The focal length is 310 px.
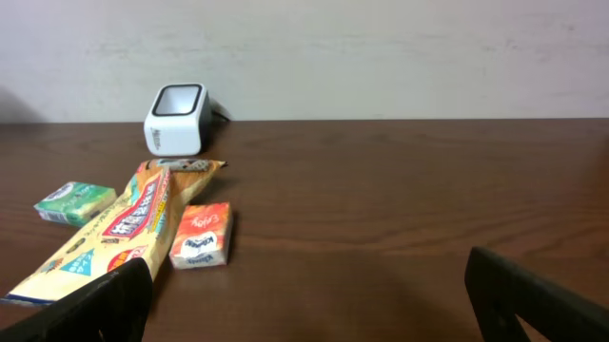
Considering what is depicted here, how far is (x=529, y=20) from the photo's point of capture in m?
0.498

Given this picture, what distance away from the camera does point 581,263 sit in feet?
0.947

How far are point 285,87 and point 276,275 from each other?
1.263ft

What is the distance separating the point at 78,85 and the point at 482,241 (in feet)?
2.409

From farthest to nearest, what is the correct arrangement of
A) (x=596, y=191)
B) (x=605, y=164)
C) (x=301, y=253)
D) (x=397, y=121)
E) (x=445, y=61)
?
(x=397, y=121), (x=445, y=61), (x=605, y=164), (x=596, y=191), (x=301, y=253)

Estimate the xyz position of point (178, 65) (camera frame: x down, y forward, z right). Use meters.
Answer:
(-0.195, 0.572, -0.229)

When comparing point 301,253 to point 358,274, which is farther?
point 301,253

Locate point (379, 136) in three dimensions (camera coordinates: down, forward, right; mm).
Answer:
(-58, 538, 135)

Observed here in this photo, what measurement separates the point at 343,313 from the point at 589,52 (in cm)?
61.2

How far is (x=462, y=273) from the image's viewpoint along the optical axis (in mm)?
284

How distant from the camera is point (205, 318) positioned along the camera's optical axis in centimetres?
25.7

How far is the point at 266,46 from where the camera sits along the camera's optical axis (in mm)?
545

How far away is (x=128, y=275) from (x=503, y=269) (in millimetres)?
98

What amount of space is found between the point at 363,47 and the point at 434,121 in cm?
19.6

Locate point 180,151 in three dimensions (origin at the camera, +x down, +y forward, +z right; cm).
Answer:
(-2.9, 49.4, -19.5)

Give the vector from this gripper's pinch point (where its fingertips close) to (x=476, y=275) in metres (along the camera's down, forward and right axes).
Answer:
(-0.004, -0.007, 0.050)

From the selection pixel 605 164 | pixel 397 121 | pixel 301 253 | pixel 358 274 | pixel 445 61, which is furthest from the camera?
pixel 397 121

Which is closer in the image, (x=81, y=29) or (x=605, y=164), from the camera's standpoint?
(x=605, y=164)

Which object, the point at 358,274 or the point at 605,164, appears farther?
the point at 605,164

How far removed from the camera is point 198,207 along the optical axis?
1.109ft

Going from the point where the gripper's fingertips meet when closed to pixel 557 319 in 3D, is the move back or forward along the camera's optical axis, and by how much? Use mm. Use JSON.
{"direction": "back", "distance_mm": 34}

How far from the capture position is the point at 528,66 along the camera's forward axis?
53.3cm

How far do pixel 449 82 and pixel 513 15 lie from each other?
133mm

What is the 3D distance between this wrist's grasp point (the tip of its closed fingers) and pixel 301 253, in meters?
0.225

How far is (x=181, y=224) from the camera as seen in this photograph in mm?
318

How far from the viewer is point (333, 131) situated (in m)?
0.560

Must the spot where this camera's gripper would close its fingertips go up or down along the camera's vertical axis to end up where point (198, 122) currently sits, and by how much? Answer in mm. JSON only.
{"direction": "up", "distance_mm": 110}
